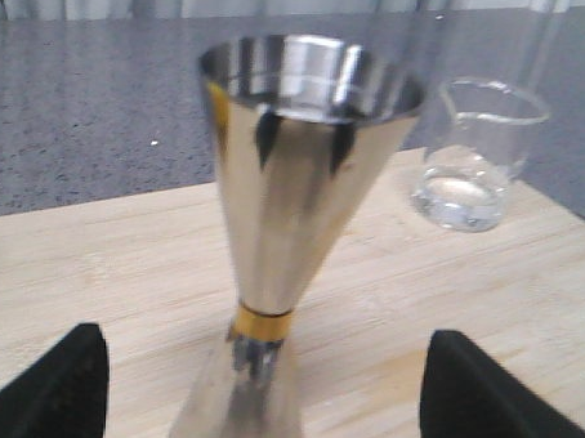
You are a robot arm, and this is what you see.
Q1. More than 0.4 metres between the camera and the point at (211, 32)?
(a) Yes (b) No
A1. (a) Yes

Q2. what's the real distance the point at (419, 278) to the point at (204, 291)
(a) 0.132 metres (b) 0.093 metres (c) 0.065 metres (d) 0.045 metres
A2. (b) 0.093 metres

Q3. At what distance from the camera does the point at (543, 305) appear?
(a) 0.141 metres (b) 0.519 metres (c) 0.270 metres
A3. (c) 0.270 metres

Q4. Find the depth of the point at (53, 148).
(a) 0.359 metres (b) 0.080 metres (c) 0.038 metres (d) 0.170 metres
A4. (a) 0.359 metres

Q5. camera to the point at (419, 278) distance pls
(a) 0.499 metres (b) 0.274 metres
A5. (b) 0.274 metres

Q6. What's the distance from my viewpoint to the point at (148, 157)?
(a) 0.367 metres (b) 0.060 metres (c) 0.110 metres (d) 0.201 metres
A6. (a) 0.367 metres

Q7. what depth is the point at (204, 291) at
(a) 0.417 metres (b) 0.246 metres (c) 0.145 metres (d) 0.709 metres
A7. (b) 0.246 metres

